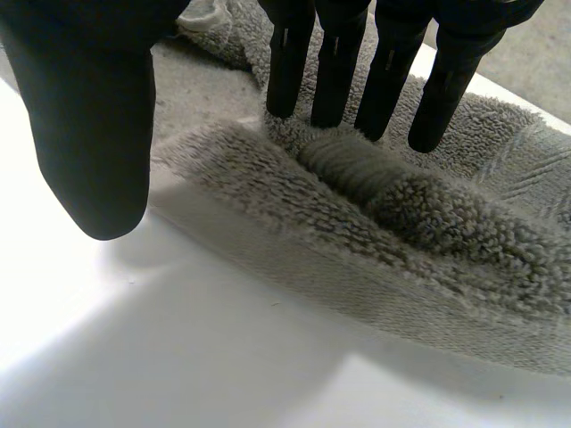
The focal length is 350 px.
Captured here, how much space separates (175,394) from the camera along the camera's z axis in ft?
0.611

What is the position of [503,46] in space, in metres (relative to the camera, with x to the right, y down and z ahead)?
(0.346, -0.257, 0.544)

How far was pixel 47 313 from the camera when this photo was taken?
0.195 meters

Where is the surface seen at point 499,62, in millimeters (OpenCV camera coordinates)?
(347, -237, 556)

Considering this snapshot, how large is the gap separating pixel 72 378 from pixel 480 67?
668 millimetres

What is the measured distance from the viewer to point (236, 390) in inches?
7.59

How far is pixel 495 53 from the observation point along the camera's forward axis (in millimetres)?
554

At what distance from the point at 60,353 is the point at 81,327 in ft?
0.051

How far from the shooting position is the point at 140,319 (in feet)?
0.664

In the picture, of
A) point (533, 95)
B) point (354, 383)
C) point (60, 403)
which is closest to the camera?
point (60, 403)

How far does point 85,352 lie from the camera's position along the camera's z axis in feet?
0.618

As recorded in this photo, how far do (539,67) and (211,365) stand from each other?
626mm

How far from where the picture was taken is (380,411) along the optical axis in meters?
0.203

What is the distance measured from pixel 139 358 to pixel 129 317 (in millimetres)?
24

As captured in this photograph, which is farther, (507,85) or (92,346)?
(507,85)

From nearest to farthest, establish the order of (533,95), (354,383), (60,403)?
(60,403) < (354,383) < (533,95)

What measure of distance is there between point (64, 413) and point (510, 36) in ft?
2.265

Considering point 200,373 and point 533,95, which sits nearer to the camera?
point 200,373

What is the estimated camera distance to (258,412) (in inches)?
7.44

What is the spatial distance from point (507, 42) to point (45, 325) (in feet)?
2.212

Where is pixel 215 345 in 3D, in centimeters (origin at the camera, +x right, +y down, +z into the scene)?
(-3.9, 7.8, 20.3)

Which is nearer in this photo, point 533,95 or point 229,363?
point 229,363

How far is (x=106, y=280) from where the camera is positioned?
0.690 ft
